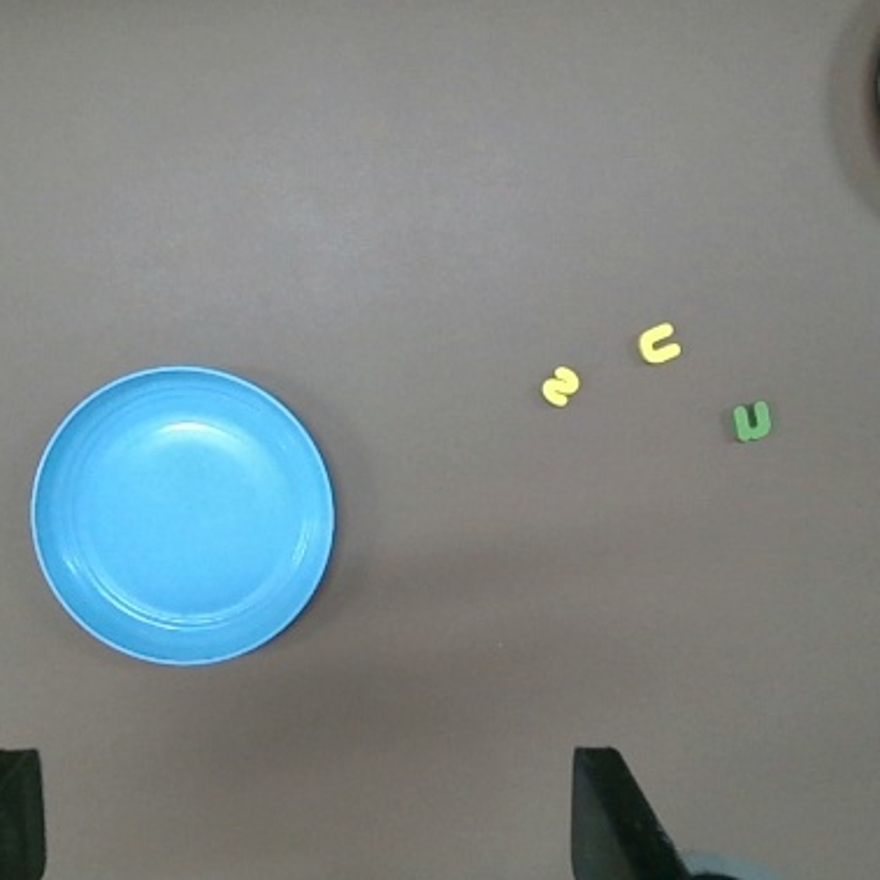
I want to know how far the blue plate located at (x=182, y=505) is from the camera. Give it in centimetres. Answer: 60.6
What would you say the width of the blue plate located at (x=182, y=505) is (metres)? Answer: 0.197
